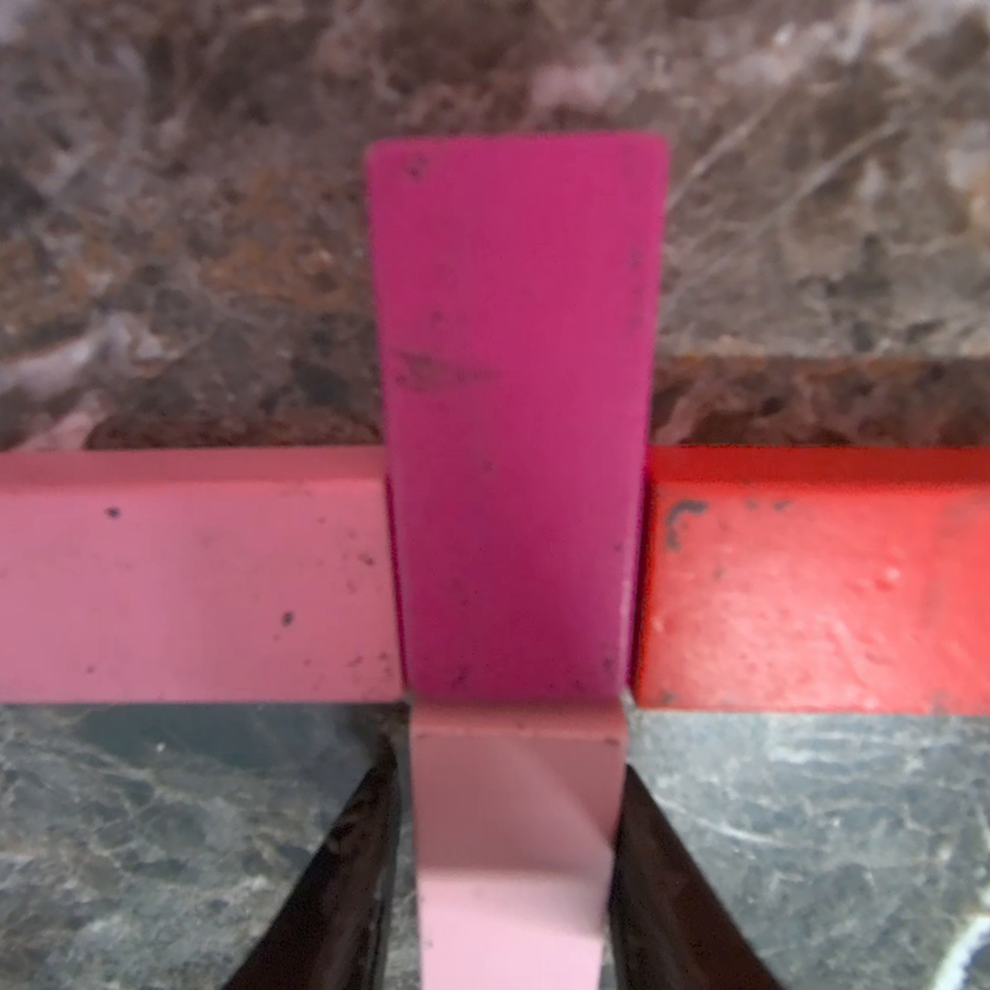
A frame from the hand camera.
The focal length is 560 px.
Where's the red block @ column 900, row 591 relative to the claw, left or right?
right
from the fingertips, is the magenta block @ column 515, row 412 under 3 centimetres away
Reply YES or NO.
NO
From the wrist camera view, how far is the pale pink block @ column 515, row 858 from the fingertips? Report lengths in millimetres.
17
